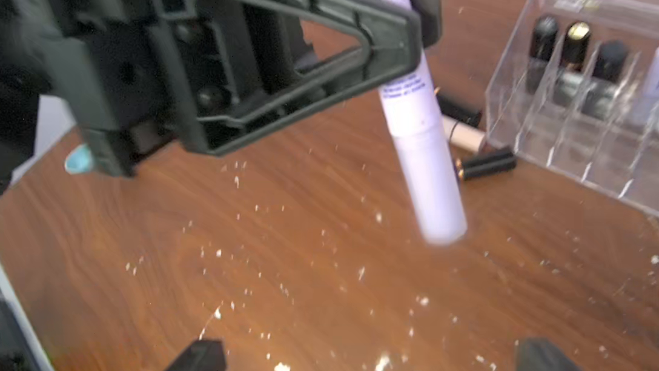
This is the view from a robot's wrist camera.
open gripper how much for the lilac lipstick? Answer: 18 mm
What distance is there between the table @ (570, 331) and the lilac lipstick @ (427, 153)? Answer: 256 mm
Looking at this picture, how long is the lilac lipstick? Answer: 61 mm
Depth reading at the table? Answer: 308 mm
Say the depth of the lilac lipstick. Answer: 140 mm
